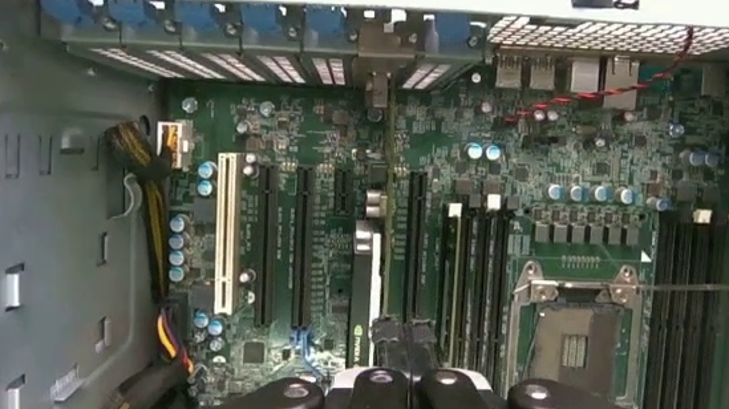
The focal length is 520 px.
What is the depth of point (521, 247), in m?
0.29
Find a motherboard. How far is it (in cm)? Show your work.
Location: (468, 207)
Edges: (170, 228), (659, 234)
Size in the image = sqrt((659 - 170)^2 + (234 - 228)^2) = 489 px
Physical size: about 27.3 cm
Depth = focal length * physical size / size in the image = 520 * 27.3 / 489 = 29.0 cm
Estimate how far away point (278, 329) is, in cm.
29.2
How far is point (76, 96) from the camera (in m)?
0.20
